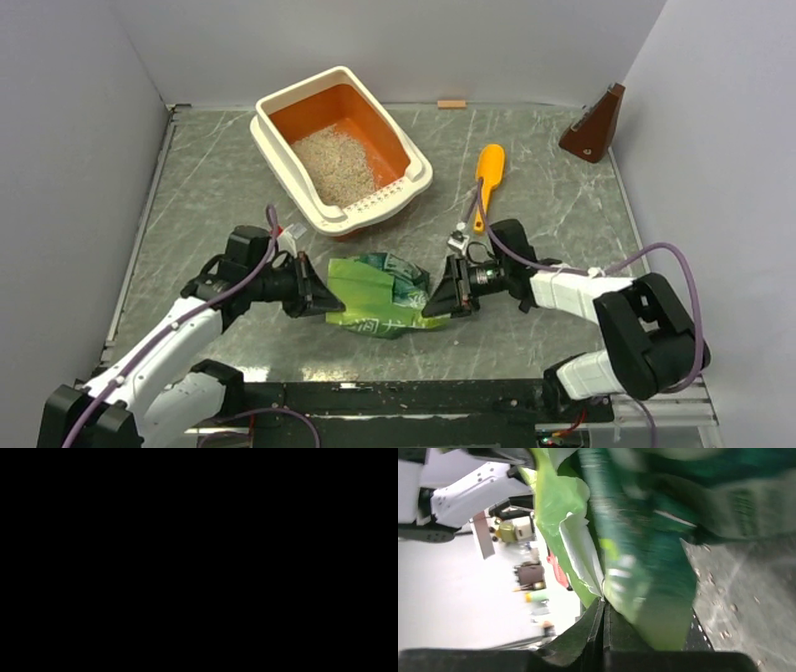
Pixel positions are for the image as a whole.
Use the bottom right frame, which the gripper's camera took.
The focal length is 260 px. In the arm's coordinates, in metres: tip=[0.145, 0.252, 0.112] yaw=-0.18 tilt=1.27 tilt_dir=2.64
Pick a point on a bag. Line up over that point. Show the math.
Bag: at (664, 544)
Going straight down, the gripper lands at: (752, 572)
Offset right in the picture ≈ 0.027 m (measured parallel to the ground, though from here the point appears left of the landing spot)
Offset up in the picture ≈ 0.046 m
Picture right, in the arm's axes = (cos(yaw), sin(yaw)) = (cos(-0.18), sin(-0.18)) = (0.984, -0.179)
Picture up, in the arm's axes = (-sin(yaw), cos(yaw)) = (0.179, 0.984)
Move = offset right × picture right + offset up × picture up = 0.027 × (0.984, -0.179) + 0.046 × (0.179, 0.984) = (0.035, 0.040) m
Goal = tip + move = (0.145, 0.252) + (0.035, 0.040) = (0.180, 0.292) m
Distance to move = √(0.035² + 0.040²) = 0.053 m
Lined up before the move (within 0.02 m)? 0.053 ≥ 0.02, so no
